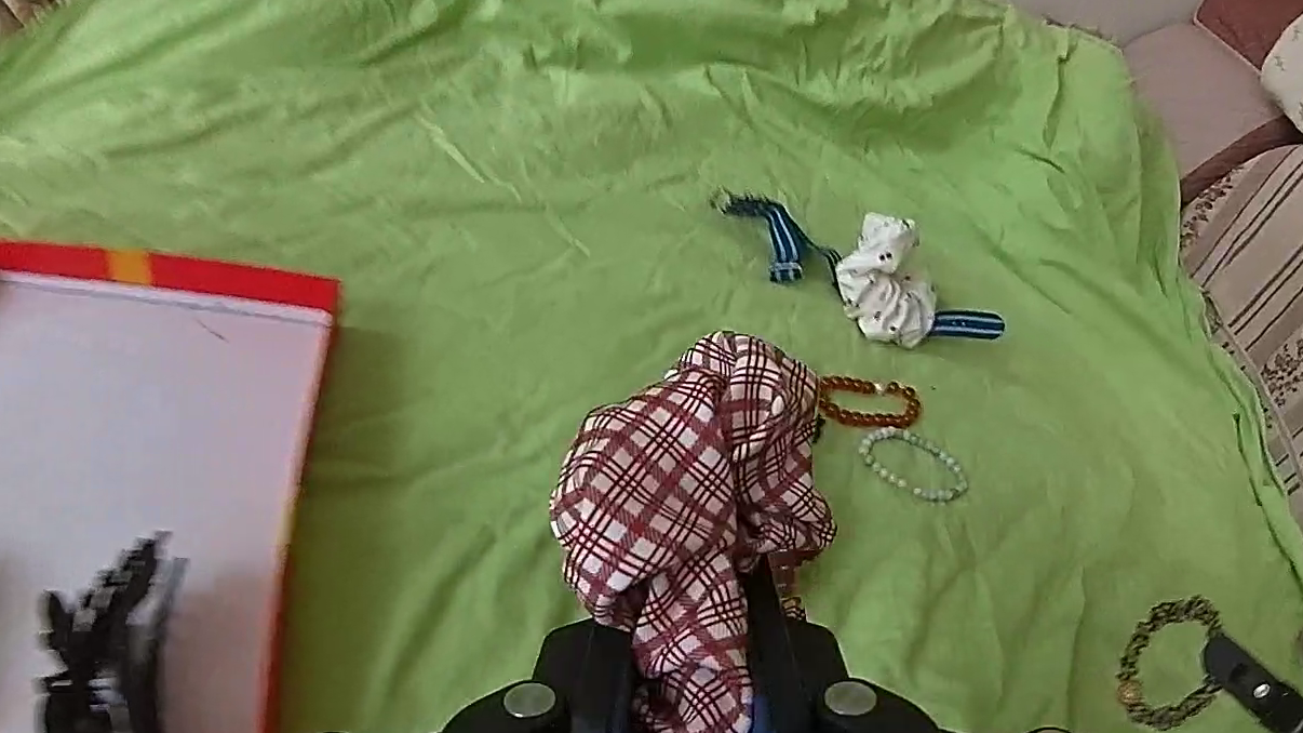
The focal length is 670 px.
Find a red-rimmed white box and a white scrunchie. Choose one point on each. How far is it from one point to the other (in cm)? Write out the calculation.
Red-rimmed white box: pixel (188, 381), depth ≈ 23.7 cm
White scrunchie: pixel (890, 303), depth ≈ 40.9 cm
Offset in the image plane ≈ 35.8 cm
Depth offset = 40.9 − 23.7 = 17.2 cm
Straight-line distance = √(offset in the image plane² + depth offset²) = √(35.8² + 17.2²) = 39.7 cm
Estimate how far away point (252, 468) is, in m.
0.230
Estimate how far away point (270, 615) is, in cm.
18.2
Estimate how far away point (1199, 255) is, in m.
0.599
